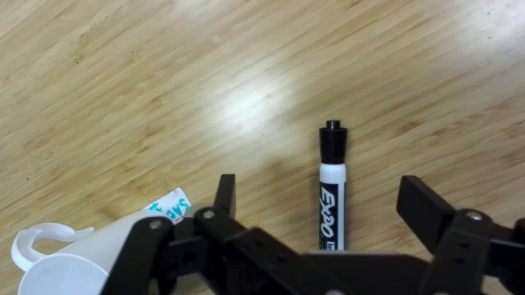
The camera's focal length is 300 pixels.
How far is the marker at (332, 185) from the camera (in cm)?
18.5
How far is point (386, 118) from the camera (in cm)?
19.5
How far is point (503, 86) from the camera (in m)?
0.181
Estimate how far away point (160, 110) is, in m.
0.221
